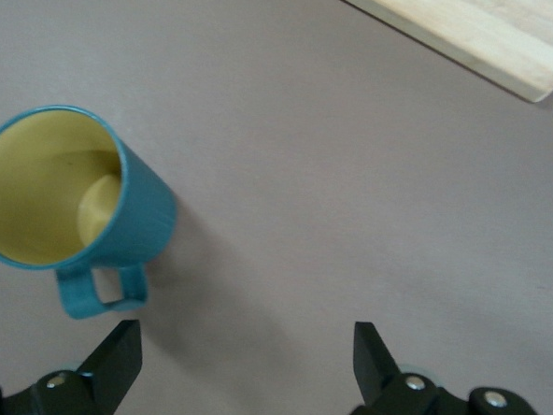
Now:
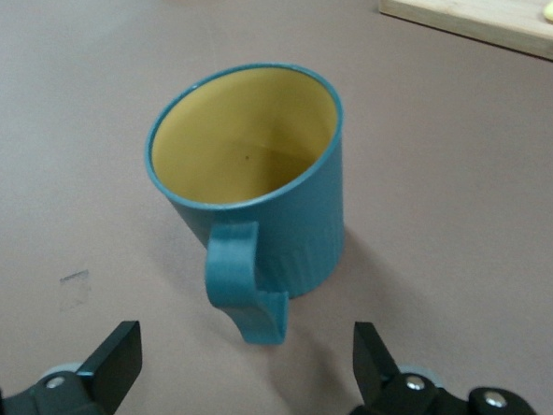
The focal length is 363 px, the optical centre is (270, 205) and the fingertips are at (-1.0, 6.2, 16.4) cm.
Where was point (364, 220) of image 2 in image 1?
[189, 189]
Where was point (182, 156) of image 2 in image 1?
[3, 192]
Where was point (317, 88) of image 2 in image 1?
[91, 120]
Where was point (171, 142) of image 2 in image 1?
out of view
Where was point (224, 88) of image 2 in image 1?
[20, 132]
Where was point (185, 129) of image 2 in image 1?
out of view
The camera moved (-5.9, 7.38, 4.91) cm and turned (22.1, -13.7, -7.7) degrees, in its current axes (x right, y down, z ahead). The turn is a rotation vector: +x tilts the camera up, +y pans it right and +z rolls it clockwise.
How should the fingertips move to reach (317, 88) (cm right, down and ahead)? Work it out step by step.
Same point in image 1: (91, 120)
Lens distortion: small
Corrected for the turn = (91, 120) rotated by (-22.1, 13.7, 7.7) degrees = (195, 248)
Parallax in y = 248 - 88 = 160 px
Pixels from centre = 248 - 205 = 43 px
Depth = (focal length × move down - pixels from centre × move ahead) / parallax = (363 × 7.38 - 43 × 4.91) / 160 = (2678.94 - 211.13) / 160 = 2467.81 / 160 = 15.4 cm
Right of the camera = (x - centre x) × depth / focal length = (317 - 270) × 15.4 / 363 = 2.0 cm
Down from the camera = (y - centre y) × depth / focal length = (88 - 205) × 15.4 / 363 = -5.0 cm
Offset = (right, down, depth) - fingertips = (2.0, -5.0, 15.4) - (-1.0, 6.2, 16.4) = (3.0, -11.2, -1.0) cm
Would the fingertips close on that exact spot? no
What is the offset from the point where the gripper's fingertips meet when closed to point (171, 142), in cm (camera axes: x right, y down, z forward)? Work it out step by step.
Same point in image 1: out of view, so can't triangulate
Depth ≈ 15.8 cm
Right of the camera = (x - centre x) × depth / focal length = (171 - 270) × 15.8 / 363 = -4.3 cm
Down from the camera = (y - centre y) × depth / focal length = (142 - 205) × 15.8 / 363 = -2.7 cm
Offset = (right, down, depth) - fingertips = (-4.3, -2.7, 15.8) - (-1.0, 6.2, 16.4) = (-3.3, -8.9, -0.6) cm
Would the fingertips close on that exact spot? no
